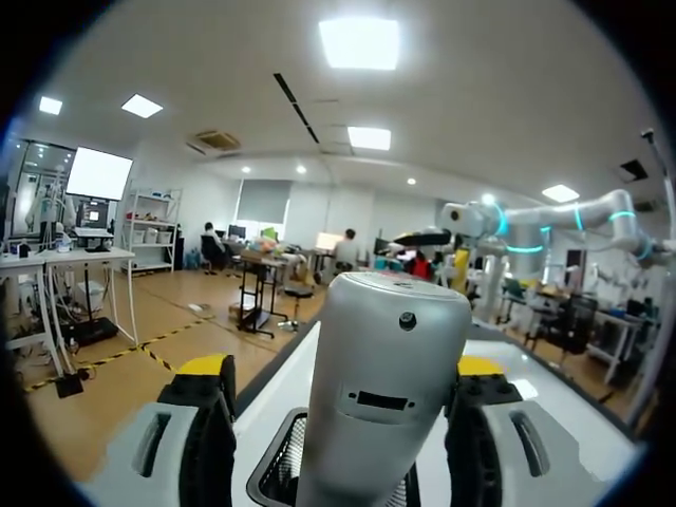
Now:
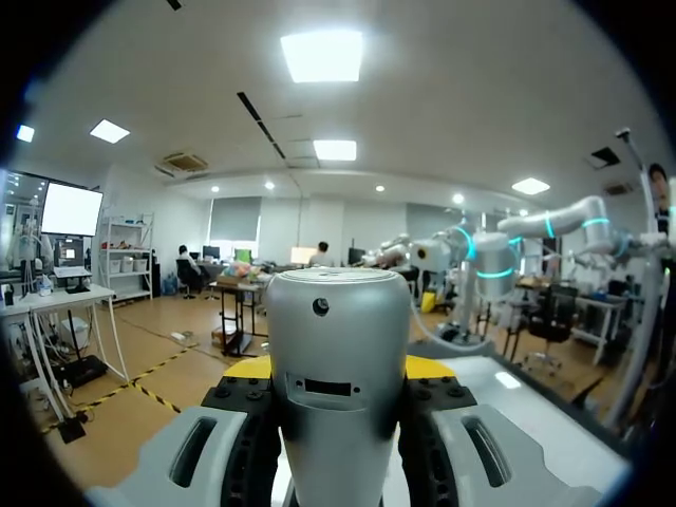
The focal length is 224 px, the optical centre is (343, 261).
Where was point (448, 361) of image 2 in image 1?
[471, 343]
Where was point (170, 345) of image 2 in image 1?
[186, 316]
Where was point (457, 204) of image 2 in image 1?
[487, 205]
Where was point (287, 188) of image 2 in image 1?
[319, 174]
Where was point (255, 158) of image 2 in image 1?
[288, 141]
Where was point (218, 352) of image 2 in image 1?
[233, 326]
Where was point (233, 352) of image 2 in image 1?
[249, 327]
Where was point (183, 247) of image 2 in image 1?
[209, 224]
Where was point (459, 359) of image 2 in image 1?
[483, 343]
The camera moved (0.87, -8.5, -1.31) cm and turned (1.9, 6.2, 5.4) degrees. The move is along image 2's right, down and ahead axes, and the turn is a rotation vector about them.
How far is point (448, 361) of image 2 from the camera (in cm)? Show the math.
Match in image 1: (471, 343)
Lens distortion: too large to triangulate
Estimated depth ≈ 57.6 cm
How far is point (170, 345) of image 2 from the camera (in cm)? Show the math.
Match in image 1: (186, 316)
Lens distortion: too large to triangulate
Estimated depth ≈ 176.9 cm
